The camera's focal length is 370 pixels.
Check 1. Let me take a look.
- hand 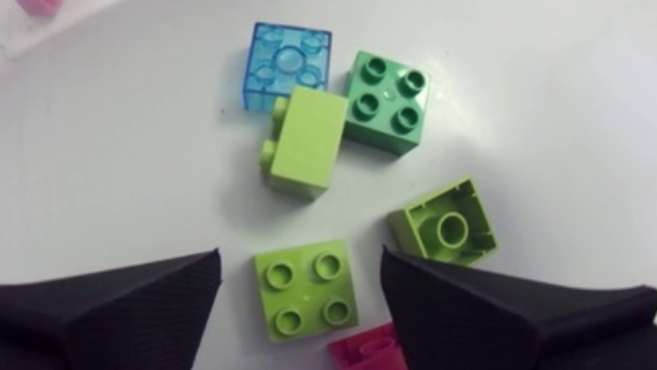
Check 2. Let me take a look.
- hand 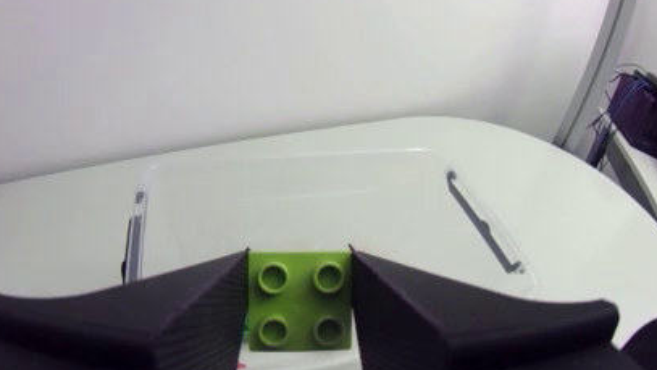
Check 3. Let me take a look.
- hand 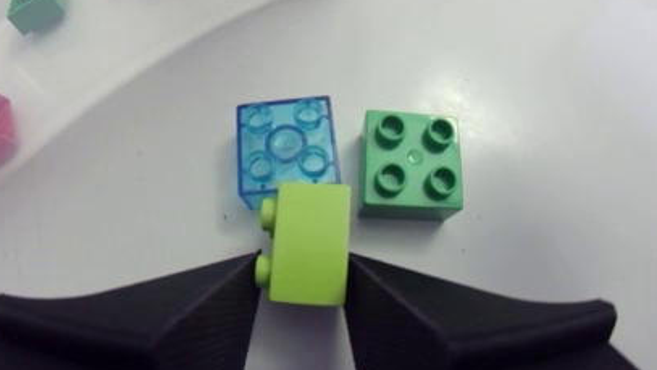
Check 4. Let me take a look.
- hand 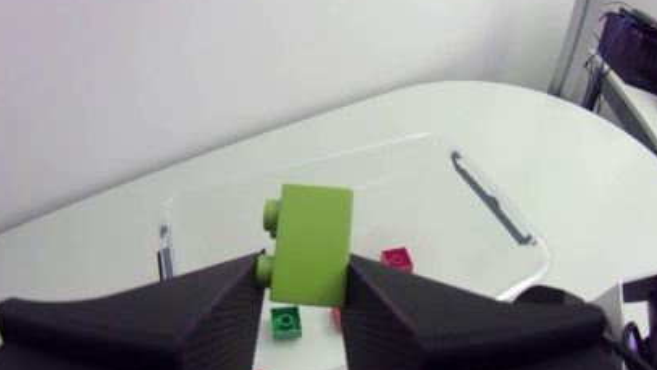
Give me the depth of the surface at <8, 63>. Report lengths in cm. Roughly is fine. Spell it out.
Thirty-two centimetres

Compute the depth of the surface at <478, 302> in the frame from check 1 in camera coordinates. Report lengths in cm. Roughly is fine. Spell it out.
Six centimetres

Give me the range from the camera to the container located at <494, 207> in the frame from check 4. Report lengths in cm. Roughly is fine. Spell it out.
Thirty-one centimetres

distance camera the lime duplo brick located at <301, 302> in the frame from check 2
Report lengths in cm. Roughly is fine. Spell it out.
Eleven centimetres

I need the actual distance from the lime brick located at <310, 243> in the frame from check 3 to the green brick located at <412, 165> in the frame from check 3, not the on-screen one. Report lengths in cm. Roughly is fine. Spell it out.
Four centimetres

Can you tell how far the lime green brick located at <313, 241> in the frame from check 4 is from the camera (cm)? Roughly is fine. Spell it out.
Nine centimetres

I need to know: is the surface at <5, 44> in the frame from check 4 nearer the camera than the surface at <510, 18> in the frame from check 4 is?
Yes

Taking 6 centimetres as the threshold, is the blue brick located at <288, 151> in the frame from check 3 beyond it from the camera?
Yes

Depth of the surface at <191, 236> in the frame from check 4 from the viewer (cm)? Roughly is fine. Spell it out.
Thirty-one centimetres

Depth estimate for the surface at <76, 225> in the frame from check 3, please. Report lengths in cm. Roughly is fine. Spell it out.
Twelve centimetres

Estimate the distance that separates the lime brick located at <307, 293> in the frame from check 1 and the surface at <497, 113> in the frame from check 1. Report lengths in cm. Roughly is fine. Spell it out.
Twelve centimetres

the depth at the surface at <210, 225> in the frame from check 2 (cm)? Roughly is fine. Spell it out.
Thirty-two centimetres

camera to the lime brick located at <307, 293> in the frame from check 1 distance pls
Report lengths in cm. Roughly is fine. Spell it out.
Twelve centimetres

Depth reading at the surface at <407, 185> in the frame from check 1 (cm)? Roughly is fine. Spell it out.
Fifteen centimetres

